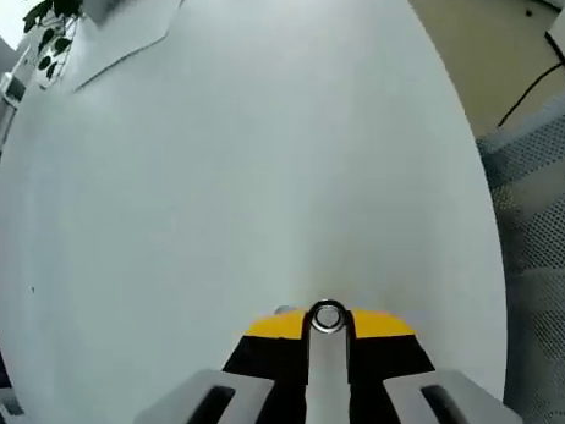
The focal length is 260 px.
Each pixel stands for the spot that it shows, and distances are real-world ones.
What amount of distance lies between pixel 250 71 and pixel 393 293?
22.5cm

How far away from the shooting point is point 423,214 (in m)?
0.159

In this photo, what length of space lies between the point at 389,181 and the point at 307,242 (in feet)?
0.235

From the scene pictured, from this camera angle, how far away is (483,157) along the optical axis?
168mm

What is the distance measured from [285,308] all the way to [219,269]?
0.056m

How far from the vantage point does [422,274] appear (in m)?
0.152

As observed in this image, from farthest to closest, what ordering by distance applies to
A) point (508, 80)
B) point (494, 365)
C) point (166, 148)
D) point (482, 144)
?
point (508, 80) → point (166, 148) → point (482, 144) → point (494, 365)

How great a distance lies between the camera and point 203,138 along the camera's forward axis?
0.212 m

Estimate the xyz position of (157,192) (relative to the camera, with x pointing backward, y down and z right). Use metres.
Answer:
(-0.212, -0.016, -0.113)

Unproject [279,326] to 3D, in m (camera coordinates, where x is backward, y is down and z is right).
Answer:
(-0.092, 0.044, -0.002)

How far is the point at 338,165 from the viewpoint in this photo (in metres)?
0.180

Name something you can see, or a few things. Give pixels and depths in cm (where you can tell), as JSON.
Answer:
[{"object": "white table", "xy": [235, 144], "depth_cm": 20.3}, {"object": "small metal washer", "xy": [327, 319]}]

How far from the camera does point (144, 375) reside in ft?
0.597

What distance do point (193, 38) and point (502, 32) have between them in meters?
1.844

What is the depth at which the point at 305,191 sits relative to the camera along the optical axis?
18.2cm

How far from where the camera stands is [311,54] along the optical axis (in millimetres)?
208

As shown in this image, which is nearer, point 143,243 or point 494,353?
point 494,353
